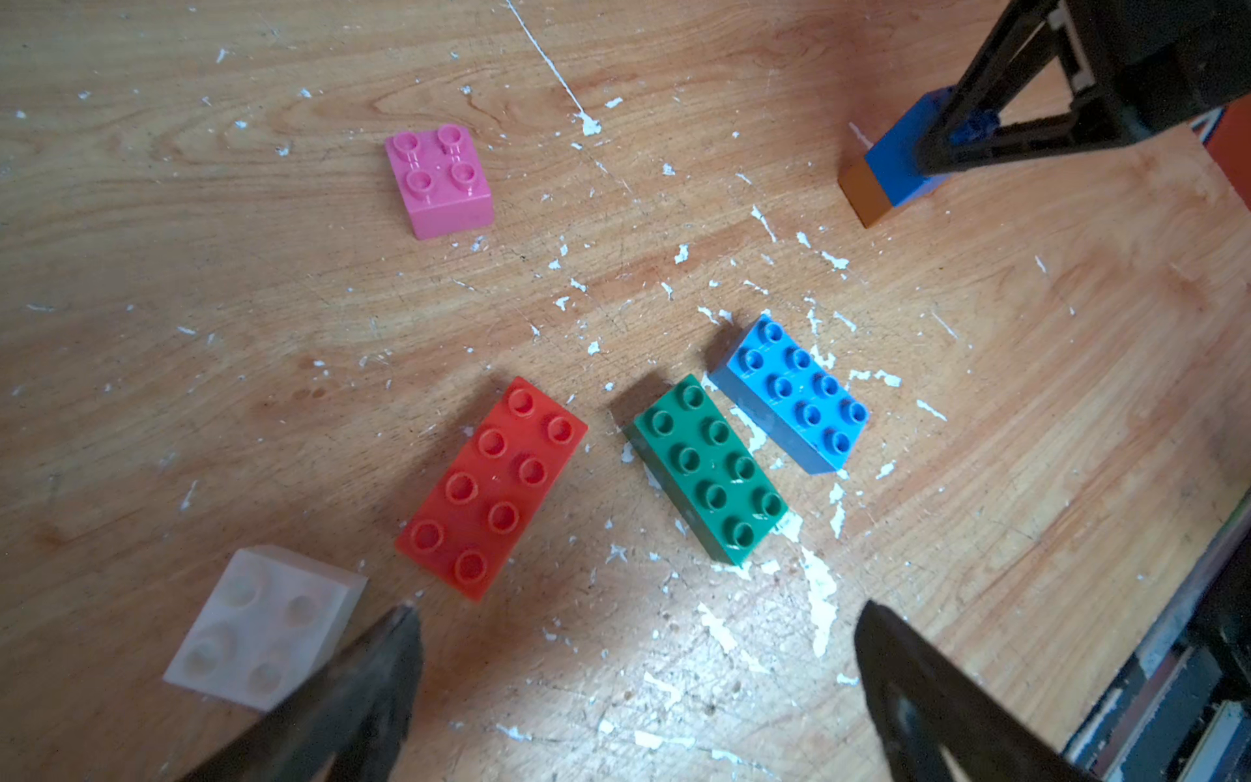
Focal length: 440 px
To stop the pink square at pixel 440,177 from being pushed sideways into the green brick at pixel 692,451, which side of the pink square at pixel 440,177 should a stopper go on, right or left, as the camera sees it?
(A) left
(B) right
(B) right
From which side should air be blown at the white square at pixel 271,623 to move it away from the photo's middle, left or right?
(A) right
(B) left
(A) right
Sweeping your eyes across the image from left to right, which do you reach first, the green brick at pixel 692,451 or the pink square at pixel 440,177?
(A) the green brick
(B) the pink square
(B) the pink square
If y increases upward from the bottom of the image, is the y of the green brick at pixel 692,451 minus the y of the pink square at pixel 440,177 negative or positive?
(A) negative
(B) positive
(A) negative
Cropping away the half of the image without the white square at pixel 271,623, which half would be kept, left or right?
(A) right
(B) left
(B) left
